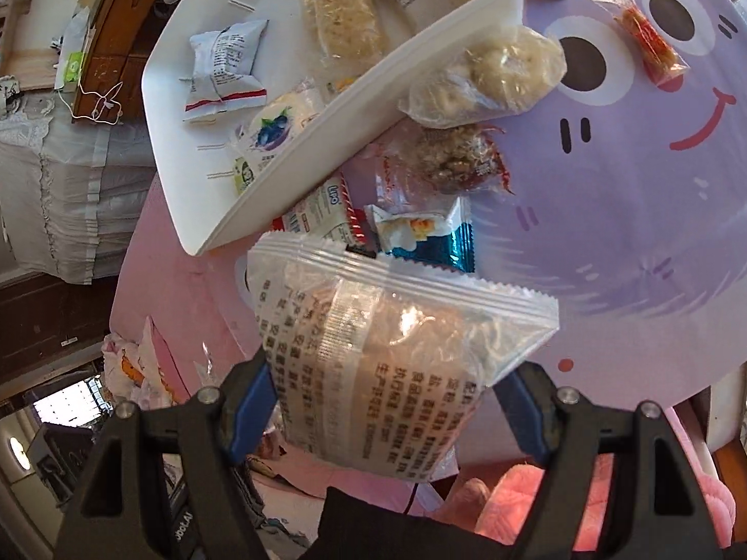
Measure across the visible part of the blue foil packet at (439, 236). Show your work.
Physical size ≈ 5.8 cm
Opposite edges: (379, 243), (472, 233)
Size in the image = √((472 − 379)² + (243 − 233)²) = 94 px
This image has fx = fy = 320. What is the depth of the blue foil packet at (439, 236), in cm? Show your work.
Distance = focal length × physical size ÷ size in the image = 320 × 5.8 ÷ 94 = 19.7 cm
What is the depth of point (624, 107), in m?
0.132
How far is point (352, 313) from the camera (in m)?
0.085
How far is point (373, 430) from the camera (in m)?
0.089
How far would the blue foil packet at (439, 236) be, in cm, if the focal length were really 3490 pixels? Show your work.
Distance = focal length × physical size ÷ size in the image = 3490 × 5.8 ÷ 94 = 215.3 cm
